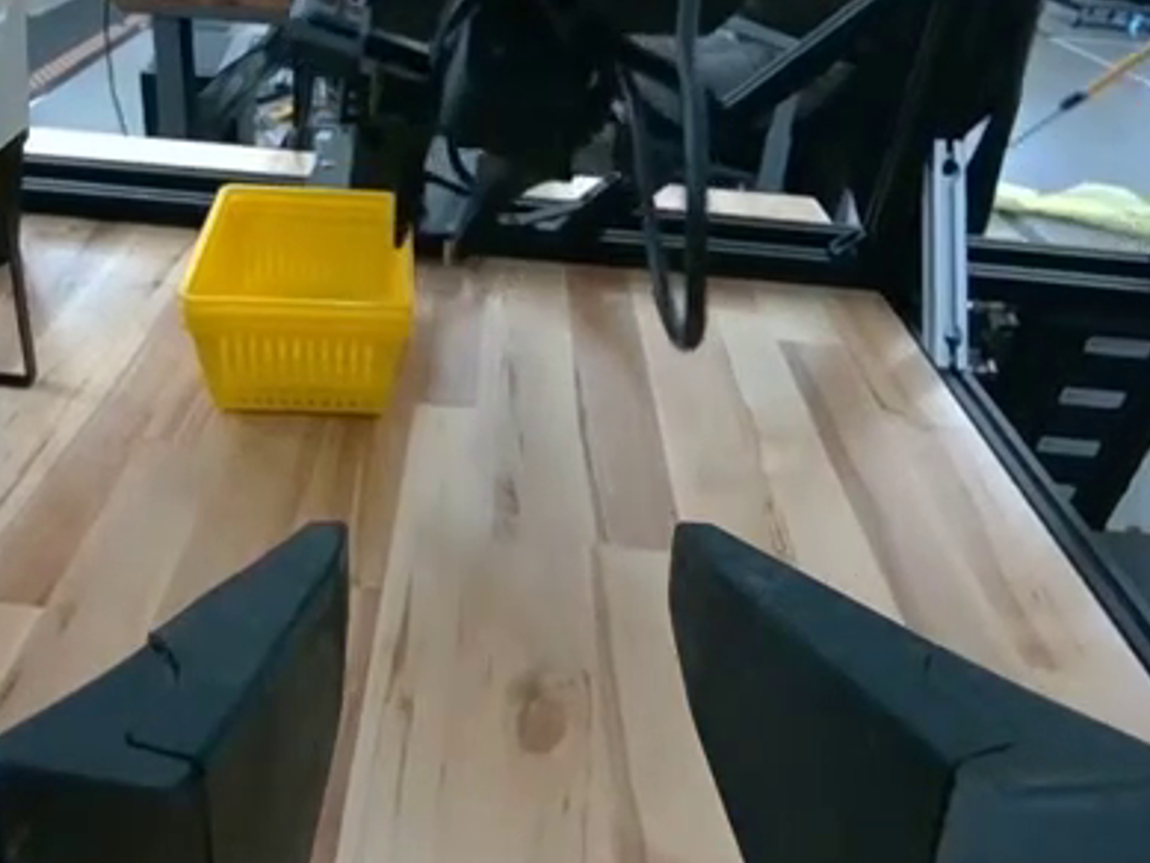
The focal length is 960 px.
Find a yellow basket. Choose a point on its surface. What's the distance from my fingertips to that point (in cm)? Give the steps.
Where the fingertips would meet: at (527, 573), depth ≈ 11.0 cm
Yellow basket: at (335, 326), depth ≈ 46.4 cm
Forward = object depth - fingertip depth = 46.4 - 11.0 = 35.4 cm
Right of the fingertips ≈ -6.0 cm
Down from the fingertips ≈ -5.8 cm
Distance = sqrt(forward^2 + right^2 + down^2) = sqrt(35.4^2 + (-6.0)^2 + (-5.8)^2) = 36.4 cm
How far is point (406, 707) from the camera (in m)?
0.36
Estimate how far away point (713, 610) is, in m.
0.09
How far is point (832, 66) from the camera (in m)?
0.65
